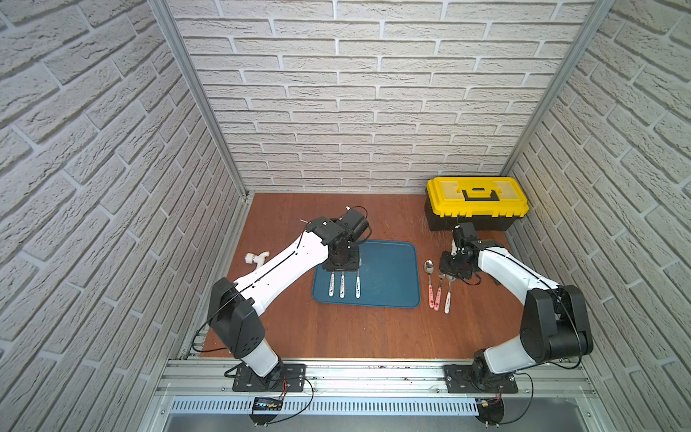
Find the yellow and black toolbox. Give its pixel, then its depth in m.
(452, 204), 0.977 m
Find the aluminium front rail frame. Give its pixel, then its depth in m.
(329, 390), 0.745 m
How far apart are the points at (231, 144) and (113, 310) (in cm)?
69.4
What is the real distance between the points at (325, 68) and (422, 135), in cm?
44.3
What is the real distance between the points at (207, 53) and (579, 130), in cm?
116.1
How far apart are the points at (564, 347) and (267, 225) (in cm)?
101.1
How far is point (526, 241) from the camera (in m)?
1.03
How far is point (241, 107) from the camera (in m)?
0.94
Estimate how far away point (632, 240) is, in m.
0.63
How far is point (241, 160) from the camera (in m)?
1.12
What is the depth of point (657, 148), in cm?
57.6
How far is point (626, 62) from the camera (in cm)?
64.7
